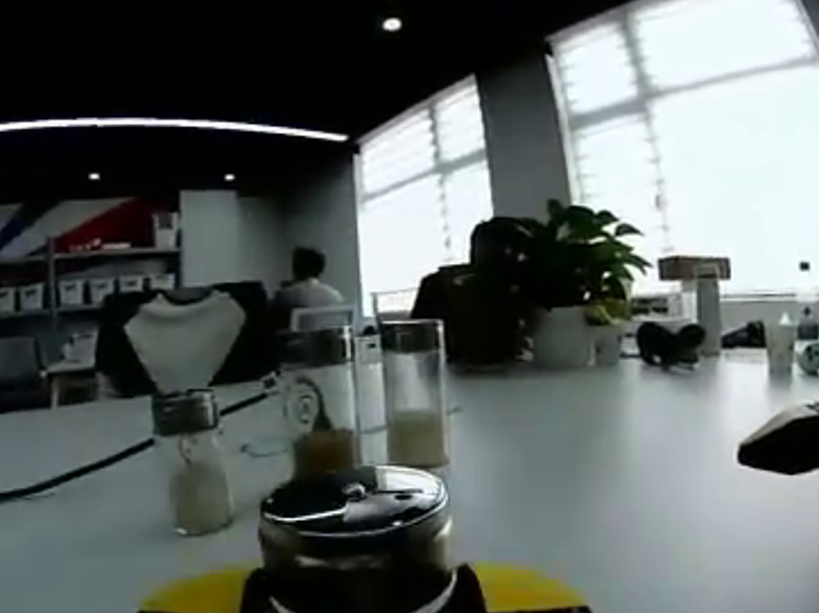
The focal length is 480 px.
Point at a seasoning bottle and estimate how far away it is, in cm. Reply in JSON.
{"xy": [317, 360], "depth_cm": 31.9}
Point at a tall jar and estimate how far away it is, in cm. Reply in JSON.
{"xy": [412, 344], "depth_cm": 38.0}
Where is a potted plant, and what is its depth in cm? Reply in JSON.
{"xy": [569, 265], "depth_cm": 91.9}
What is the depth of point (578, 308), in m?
0.894
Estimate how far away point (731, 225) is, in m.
1.766
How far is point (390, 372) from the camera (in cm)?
39.1
